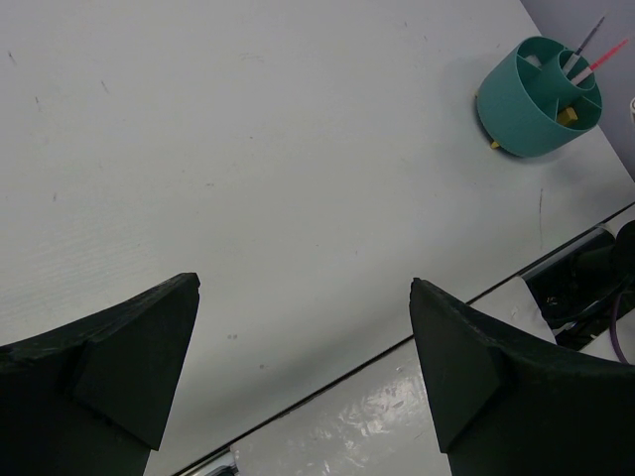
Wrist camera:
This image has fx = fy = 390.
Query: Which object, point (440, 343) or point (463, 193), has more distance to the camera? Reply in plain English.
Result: I'd go with point (463, 193).
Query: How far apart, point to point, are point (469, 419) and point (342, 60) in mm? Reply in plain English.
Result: Close to 521 mm.
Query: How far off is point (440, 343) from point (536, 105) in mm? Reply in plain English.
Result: Close to 525 mm.
